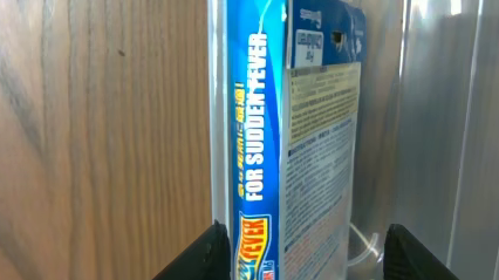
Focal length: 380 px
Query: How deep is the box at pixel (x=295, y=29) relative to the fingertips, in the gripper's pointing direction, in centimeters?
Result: 6.1 centimeters more.
